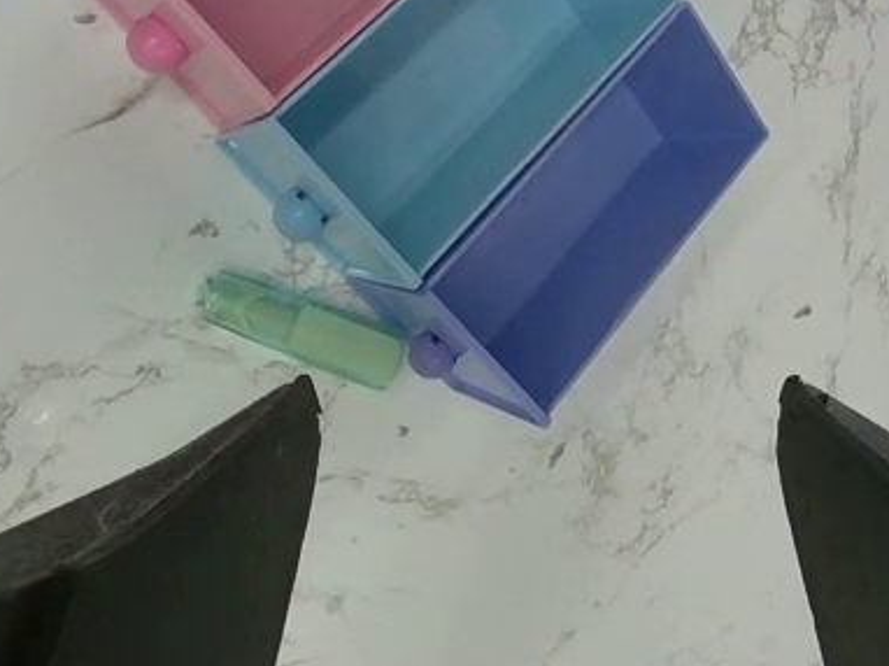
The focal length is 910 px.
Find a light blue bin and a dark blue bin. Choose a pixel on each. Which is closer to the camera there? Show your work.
Light blue bin: pixel (399, 145), depth ≈ 38.1 cm
Dark blue bin: pixel (531, 292), depth ≈ 42.0 cm
Depths: 38.1 < 42.0
Answer: light blue bin
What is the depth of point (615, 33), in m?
0.398
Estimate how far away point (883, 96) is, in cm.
54.7
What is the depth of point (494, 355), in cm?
39.9
